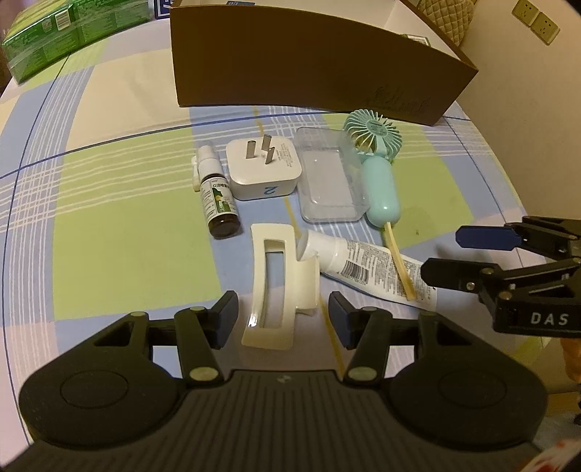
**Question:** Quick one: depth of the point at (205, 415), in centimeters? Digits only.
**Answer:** 4.5

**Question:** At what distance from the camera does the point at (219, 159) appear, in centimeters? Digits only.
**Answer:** 23.8

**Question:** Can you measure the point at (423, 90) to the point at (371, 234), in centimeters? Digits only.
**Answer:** 19.4

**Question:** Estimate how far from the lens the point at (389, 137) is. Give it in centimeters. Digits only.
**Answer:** 24.6

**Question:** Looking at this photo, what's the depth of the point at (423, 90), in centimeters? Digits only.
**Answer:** 26.1

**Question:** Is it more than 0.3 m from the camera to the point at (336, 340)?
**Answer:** No.

